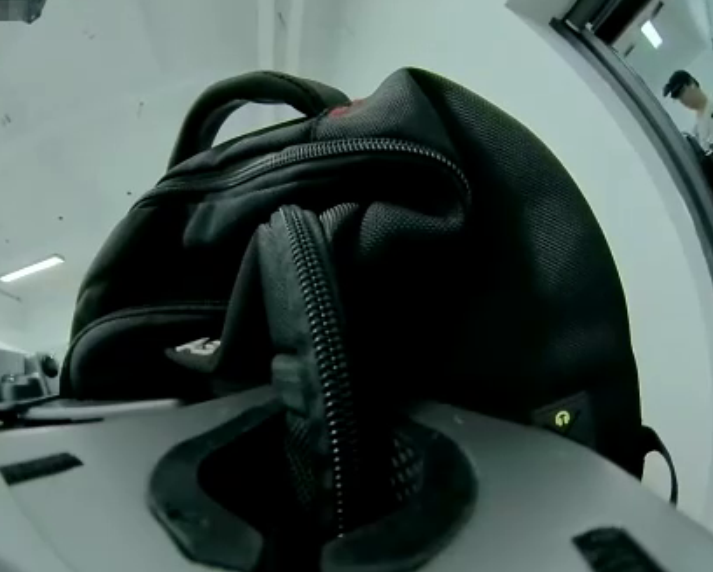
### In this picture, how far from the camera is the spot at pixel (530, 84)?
52.2 cm.

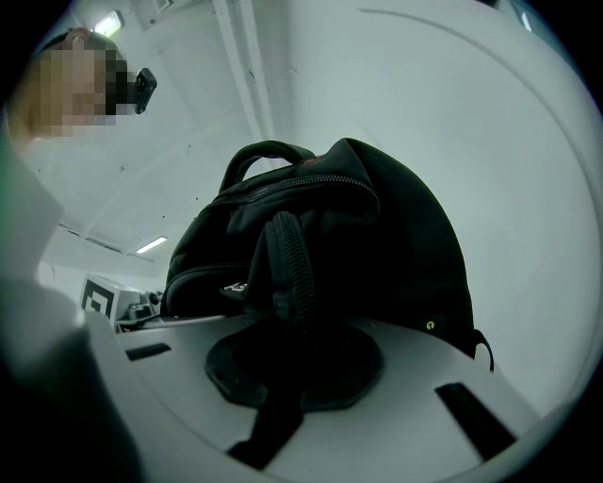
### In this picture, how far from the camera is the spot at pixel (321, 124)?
84.3 cm.

